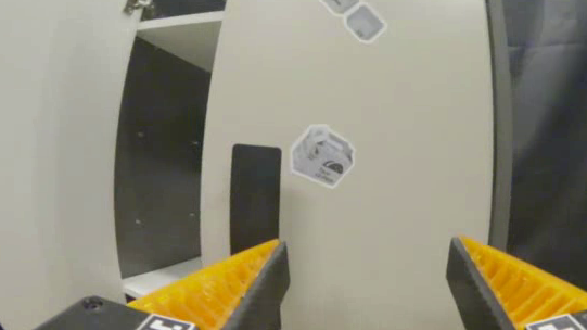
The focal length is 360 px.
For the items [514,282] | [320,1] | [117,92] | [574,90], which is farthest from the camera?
[574,90]

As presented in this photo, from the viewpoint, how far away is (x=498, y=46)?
285 mm

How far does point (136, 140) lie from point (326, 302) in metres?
0.388

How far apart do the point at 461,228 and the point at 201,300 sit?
26.2 centimetres

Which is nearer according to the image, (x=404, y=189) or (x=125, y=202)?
(x=404, y=189)

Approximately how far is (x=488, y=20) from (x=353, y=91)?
17.4 centimetres

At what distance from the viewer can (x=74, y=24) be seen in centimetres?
35.0

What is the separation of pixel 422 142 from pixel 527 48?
2.347 feet

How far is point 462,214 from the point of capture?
11.52 inches

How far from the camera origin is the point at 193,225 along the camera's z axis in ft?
2.225

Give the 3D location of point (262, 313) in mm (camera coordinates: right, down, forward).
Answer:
(-14, 64, 121)

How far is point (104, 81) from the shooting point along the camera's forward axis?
1.412 feet

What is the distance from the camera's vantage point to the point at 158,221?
57.4cm

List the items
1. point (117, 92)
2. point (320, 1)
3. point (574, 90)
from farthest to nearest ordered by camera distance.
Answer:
1. point (574, 90)
2. point (117, 92)
3. point (320, 1)

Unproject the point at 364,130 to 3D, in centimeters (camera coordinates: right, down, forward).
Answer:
(6.1, -3.3, 29.6)

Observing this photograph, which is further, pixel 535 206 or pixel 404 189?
pixel 535 206

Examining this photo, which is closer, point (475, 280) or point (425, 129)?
point (475, 280)

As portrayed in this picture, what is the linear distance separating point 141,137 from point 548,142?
0.891 m

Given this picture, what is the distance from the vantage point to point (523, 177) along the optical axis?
2.381 ft

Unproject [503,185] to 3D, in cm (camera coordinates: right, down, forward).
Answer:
(19.9, 3.0, 29.1)

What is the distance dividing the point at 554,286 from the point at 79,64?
507 mm

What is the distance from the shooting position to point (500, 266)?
109 millimetres

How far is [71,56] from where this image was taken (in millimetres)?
361
